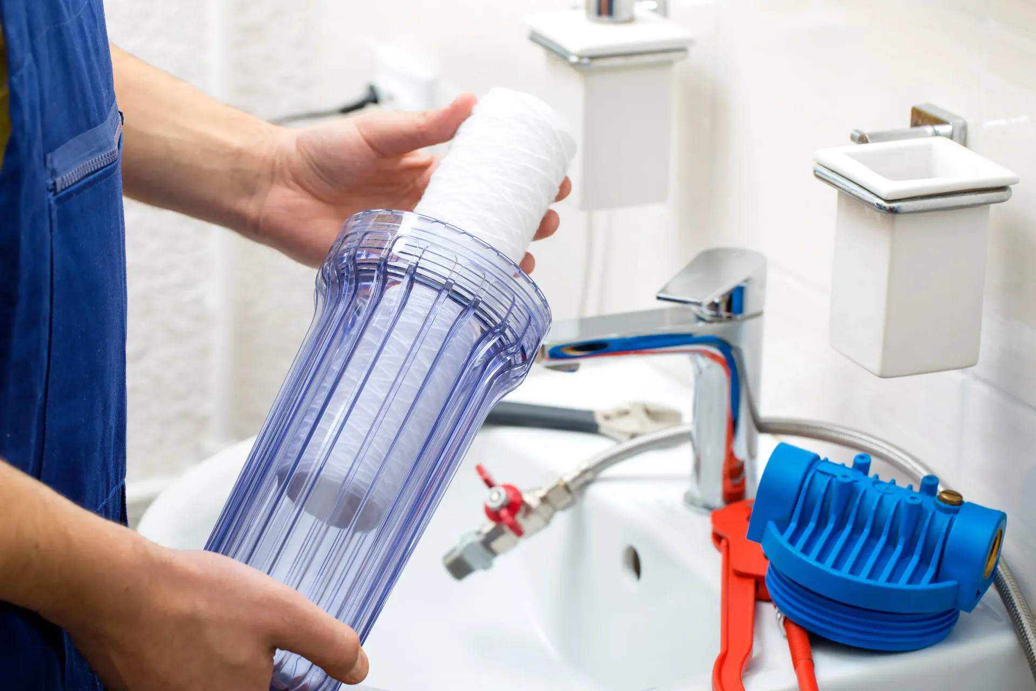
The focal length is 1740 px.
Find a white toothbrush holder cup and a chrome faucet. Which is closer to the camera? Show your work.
White toothbrush holder cup: at (910, 253), depth ≈ 82.7 cm
Chrome faucet: at (712, 353), depth ≈ 96.4 cm
Comparison: 82.7 < 96.4
Closer to the camera: white toothbrush holder cup
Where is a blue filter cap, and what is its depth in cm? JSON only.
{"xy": [870, 551], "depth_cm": 84.6}
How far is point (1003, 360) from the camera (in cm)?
89.7
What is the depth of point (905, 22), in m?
0.92
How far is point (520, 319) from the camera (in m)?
0.81
